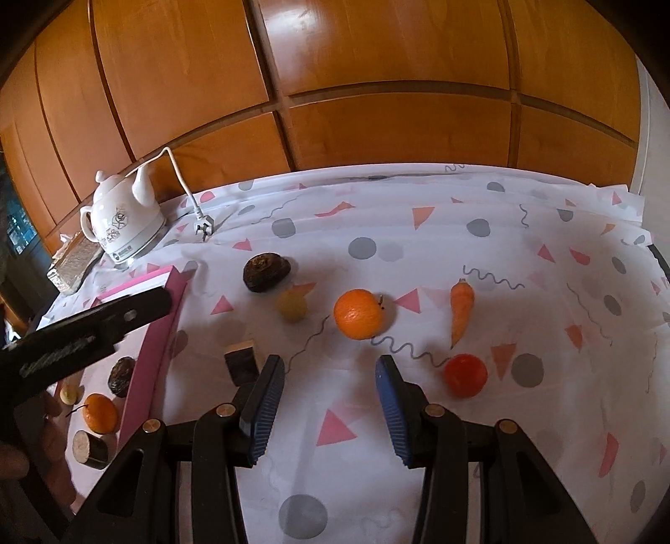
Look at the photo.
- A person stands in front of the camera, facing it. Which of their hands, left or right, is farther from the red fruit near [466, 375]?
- right
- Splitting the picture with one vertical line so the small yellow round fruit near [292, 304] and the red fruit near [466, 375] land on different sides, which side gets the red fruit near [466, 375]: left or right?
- right
